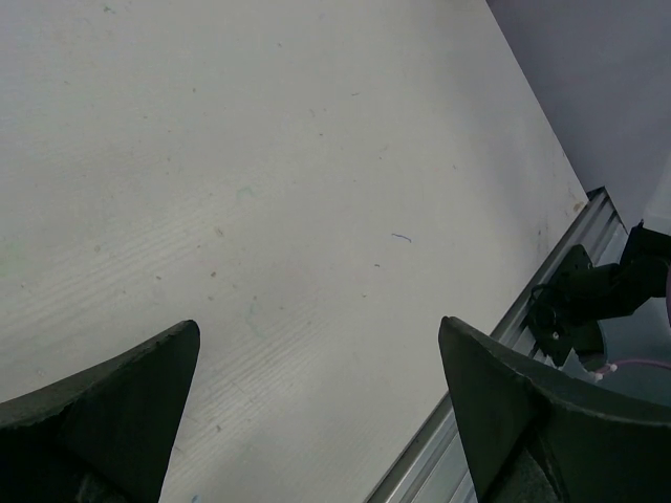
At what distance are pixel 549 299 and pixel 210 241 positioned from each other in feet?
1.273

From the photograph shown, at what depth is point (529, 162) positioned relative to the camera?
1.865ft

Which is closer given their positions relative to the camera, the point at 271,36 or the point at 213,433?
the point at 213,433

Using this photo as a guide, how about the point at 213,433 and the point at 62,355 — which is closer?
the point at 62,355

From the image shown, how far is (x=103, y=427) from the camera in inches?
3.36

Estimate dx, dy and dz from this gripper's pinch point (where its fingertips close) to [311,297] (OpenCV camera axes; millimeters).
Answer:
(-14, 6, 151)

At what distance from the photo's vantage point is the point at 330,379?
11.38 inches

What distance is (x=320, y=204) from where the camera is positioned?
0.327 metres

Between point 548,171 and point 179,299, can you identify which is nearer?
point 179,299

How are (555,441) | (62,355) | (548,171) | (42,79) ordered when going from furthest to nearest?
(548,171)
(42,79)
(62,355)
(555,441)

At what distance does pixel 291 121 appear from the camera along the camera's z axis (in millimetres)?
333

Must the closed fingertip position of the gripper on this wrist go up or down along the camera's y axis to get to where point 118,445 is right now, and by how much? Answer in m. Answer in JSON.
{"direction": "down", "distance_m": 0.019}

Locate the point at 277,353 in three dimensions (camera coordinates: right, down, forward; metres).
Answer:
(-0.043, 0.065, 0.271)

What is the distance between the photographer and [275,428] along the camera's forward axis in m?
0.256

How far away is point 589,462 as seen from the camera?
0.061 metres

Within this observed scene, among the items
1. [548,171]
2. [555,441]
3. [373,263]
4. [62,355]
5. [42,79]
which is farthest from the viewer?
[548,171]

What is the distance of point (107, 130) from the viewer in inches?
9.64

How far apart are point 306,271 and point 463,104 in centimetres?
33.4

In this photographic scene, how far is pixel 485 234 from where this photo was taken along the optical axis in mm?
455

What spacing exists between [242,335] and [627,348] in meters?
0.596

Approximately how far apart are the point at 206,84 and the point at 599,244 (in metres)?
0.603

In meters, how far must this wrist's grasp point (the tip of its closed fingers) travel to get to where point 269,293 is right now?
0.138

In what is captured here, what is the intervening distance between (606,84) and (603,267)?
346mm

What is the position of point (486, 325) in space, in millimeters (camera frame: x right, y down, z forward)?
(146, 71, 412)

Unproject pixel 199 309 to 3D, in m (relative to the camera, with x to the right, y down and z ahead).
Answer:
(-0.087, 0.033, 0.249)

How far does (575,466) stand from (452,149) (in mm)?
434

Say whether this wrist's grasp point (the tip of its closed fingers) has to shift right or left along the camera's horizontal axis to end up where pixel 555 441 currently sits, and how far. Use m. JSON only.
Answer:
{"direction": "right", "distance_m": 0.045}
